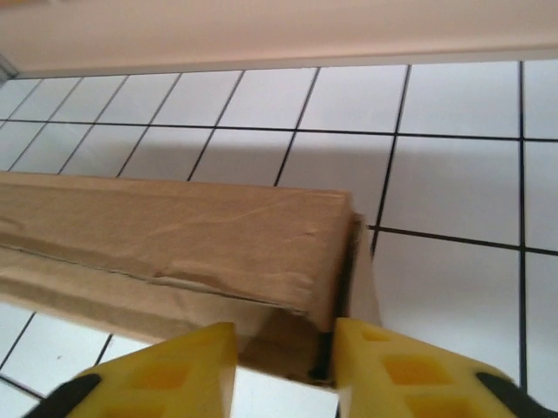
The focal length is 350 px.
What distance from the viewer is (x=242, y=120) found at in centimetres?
38.8

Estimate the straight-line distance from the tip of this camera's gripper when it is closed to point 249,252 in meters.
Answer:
0.027

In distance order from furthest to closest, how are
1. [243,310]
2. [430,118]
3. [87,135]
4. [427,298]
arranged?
1. [87,135]
2. [430,118]
3. [427,298]
4. [243,310]

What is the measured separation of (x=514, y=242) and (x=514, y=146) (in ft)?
0.289

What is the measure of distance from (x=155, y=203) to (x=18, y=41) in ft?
2.233

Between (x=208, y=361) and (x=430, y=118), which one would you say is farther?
(x=430, y=118)

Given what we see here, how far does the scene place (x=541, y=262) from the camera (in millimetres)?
230

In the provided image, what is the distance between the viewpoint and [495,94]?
1.018ft

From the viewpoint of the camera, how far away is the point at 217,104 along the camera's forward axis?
16.42 inches

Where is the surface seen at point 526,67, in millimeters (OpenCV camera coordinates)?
(229, -134, 316)

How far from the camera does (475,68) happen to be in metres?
0.332

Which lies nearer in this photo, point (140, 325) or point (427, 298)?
point (140, 325)

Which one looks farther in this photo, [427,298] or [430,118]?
[430,118]

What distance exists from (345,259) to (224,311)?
0.133 feet

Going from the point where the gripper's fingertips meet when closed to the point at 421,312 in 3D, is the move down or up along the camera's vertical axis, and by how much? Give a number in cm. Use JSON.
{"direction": "down", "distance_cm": 3.4}

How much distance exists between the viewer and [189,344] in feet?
0.250

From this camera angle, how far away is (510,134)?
28.6cm

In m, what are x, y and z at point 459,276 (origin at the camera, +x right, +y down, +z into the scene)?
(0.127, 0.045, 0.241)

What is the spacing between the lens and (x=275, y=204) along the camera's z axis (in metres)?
0.116

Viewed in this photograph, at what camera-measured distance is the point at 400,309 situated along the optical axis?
0.240 m

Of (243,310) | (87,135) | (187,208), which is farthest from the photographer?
(87,135)

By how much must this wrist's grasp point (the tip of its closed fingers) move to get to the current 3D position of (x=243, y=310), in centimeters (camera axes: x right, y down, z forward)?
(-1.2, -0.8, 0.1)

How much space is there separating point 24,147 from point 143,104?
0.637 feet

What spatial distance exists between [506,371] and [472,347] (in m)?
0.021

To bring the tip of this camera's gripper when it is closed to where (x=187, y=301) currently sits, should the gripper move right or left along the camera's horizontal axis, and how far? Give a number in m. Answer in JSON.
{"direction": "left", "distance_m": 0.029}

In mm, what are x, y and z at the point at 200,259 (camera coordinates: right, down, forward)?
(-24, 14, 104)

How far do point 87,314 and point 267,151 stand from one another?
10.23 inches
